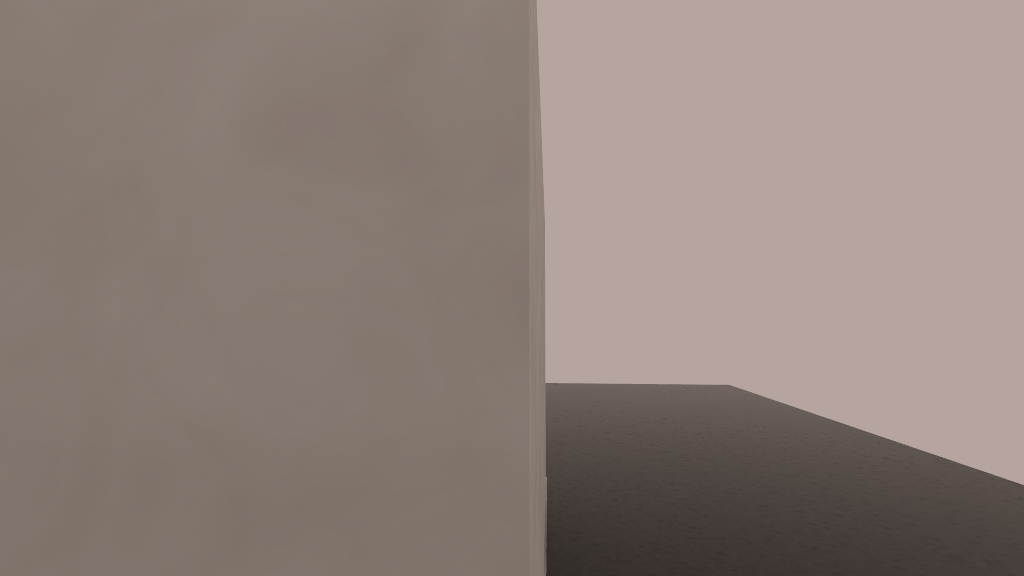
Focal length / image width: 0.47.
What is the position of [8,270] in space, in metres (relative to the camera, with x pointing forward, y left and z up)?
(0.917, 0.922, 0.032)

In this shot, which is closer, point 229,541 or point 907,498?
point 229,541

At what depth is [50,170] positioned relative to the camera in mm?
925

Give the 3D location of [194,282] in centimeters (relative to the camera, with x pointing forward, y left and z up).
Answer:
(88.9, 56.4, 1.0)

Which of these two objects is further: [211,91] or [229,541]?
[211,91]

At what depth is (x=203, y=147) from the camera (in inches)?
35.67

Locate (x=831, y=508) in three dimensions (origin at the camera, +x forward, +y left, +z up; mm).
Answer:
(4026, -2570, -1773)

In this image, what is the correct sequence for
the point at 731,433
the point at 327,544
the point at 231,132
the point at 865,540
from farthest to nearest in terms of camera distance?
the point at 731,433 > the point at 865,540 > the point at 231,132 > the point at 327,544

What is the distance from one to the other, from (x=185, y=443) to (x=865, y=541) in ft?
13.72

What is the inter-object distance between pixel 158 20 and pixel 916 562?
4.44 metres

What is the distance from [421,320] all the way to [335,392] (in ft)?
0.63

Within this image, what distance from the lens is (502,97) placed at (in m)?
0.87

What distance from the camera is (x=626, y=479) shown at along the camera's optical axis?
4.77 meters

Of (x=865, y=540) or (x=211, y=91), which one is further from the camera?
(x=865, y=540)

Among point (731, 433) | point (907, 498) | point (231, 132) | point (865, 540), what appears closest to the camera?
point (231, 132)

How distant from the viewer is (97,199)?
35.98 inches

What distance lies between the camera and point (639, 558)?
124.58 inches

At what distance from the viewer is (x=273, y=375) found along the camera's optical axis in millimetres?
867

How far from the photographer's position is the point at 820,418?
7.85m

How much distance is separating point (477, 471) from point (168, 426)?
1.798ft

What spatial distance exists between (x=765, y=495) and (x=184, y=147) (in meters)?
4.86

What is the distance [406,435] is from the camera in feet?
2.76

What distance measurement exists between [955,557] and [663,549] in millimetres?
1828
